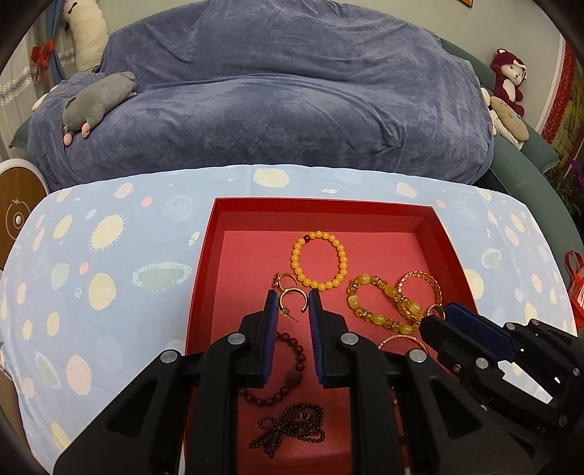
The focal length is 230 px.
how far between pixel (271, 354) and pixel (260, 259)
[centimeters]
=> 14.7
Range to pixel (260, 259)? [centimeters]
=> 22.5
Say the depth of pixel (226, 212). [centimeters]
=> 22.1
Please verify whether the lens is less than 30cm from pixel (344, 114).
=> no
